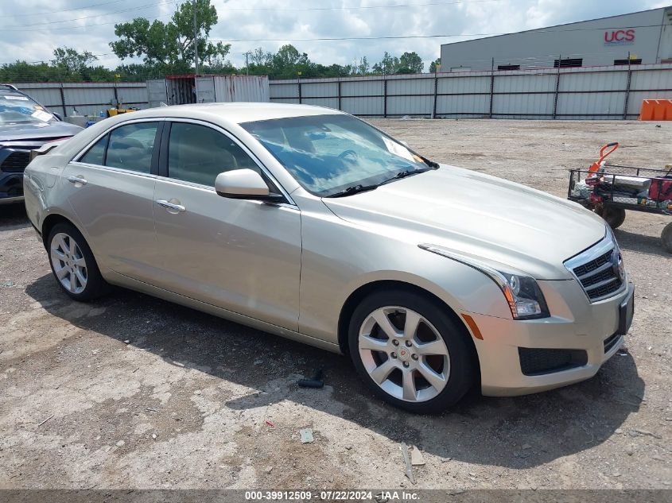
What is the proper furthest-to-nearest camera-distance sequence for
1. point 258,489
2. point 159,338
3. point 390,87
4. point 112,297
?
point 390,87 → point 112,297 → point 159,338 → point 258,489

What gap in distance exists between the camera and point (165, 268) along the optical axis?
13.2 feet

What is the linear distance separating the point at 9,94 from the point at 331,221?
9009mm

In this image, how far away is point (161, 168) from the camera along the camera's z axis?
4.05 metres

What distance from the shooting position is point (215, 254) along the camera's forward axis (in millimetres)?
3666

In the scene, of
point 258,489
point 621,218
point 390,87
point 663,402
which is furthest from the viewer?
point 390,87

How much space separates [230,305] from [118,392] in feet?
2.87

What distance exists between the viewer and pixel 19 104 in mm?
9492

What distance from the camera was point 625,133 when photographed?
20141 millimetres

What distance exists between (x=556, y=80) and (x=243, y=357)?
30.2m

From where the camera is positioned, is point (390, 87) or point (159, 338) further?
point (390, 87)

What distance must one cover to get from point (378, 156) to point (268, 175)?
103 centimetres

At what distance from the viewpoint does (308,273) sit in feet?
10.7

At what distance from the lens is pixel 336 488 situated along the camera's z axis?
2.62m

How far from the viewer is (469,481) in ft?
8.61

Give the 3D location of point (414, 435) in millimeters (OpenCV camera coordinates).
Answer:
(421, 982, 2957)

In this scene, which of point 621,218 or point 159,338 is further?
point 621,218

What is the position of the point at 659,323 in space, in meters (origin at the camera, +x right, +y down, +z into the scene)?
(2.46, 0.54, 4.20)

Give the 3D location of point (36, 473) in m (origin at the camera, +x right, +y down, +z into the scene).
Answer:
(-1.51, 1.12, 2.79)

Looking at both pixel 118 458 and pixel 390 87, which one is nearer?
pixel 118 458

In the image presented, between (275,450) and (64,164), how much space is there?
3240 millimetres

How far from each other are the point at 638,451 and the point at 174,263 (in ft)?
10.0

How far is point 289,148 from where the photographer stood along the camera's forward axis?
3693 mm
